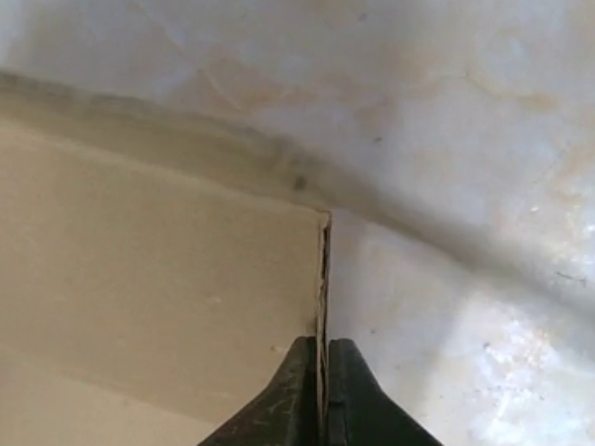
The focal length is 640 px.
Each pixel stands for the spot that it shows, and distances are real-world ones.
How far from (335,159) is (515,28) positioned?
0.302ft

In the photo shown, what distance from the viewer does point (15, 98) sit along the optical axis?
316 millimetres

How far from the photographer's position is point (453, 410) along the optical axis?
0.993ft

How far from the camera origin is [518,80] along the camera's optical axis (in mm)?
264

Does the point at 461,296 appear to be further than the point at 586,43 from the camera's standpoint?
Yes

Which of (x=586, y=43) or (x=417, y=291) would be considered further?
(x=417, y=291)

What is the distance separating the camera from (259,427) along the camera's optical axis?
0.088 m

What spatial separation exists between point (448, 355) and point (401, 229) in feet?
0.213

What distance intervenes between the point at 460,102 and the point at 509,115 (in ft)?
0.070

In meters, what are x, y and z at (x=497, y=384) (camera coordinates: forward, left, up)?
(0.294, -0.095, -0.077)

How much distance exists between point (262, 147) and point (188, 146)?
0.109 feet

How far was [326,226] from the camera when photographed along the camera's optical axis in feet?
0.941

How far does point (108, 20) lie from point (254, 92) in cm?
7.4

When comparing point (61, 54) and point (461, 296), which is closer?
point (461, 296)

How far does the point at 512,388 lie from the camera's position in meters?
0.293

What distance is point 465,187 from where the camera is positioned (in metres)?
0.279

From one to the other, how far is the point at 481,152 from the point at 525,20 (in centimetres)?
5.5

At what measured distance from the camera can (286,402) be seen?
98mm

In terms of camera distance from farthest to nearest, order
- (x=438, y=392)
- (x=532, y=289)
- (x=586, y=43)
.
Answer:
(x=438, y=392) > (x=532, y=289) > (x=586, y=43)

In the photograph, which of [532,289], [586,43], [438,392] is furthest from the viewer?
[438,392]

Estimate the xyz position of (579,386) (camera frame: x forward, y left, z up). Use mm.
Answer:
(285, -131, -76)

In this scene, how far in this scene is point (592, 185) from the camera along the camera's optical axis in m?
0.265

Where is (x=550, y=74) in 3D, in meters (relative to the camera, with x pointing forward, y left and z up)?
(0.260, -0.103, 0.061)
